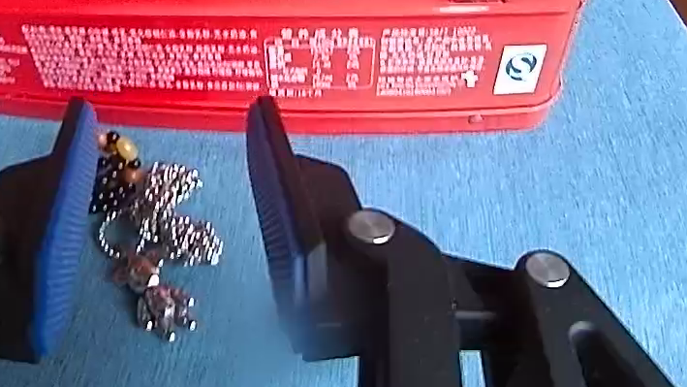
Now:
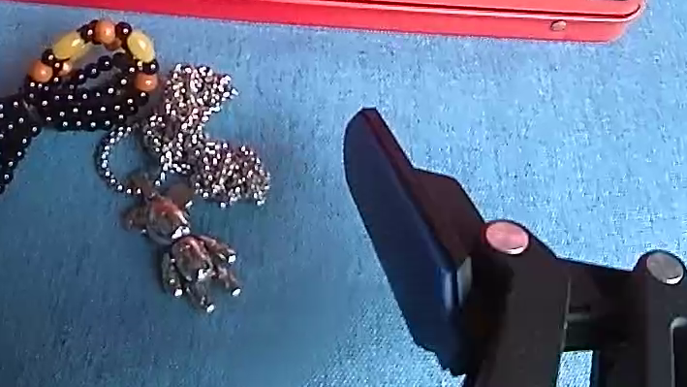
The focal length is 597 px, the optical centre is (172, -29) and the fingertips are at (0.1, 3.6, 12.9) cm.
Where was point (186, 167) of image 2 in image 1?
[158, 237]
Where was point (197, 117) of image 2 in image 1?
[167, 200]
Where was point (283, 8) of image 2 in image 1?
[239, 119]
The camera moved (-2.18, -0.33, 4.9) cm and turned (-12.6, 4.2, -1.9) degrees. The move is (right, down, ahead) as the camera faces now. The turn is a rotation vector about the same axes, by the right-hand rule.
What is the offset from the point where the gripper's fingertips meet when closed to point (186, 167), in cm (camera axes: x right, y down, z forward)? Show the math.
Same point in image 1: (158, 237)
Lens distortion: too large to triangulate
Depth by eye ≈ 13.1 cm
Right of the camera ≈ 0.3 cm
Down from the camera ≈ 4.5 cm
Offset = (right, down, depth) − fingertips = (0.3, 4.5, 13.1) − (0.1, 3.6, 12.9) = (0.2, 0.9, 0.2) cm
Between the fingers? yes
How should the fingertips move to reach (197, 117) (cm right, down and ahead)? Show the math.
Same point in image 1: (167, 200)
Lens distortion: small
Corrected for the turn = (167, 200) rotated by (12.6, -4.2, 1.9) degrees = (119, 59)
Shift in x = 119 − 197 = -78 px
Pixels from centre = 119 − 172 = -53 px
Depth = (focal length × move right − pixels from centre × move ahead) ÷ shift = (597 × (-2.18) − (-53) × 4.9) ÷ (-78) = (-1301.46 − (-259.7)) ÷ (-78) = -1041.76 ÷ (-78) = 13.4 cm
Right of the camera = (x − centre x) × depth ÷ focal length = (197 − 172) × 13.4 ÷ 597 = 0.6 cm
Down from the camera = (y − centre y) × depth ÷ focal length = (117 − (-29)) × 13.4 ÷ 597 = 3.3 cm
Offset = (right, down, depth) − fingertips = (0.6, 3.3, 13.4) − (0.1, 3.6, 12.9) = (0.5, -0.3, 0.5) cm
Between the fingers? yes
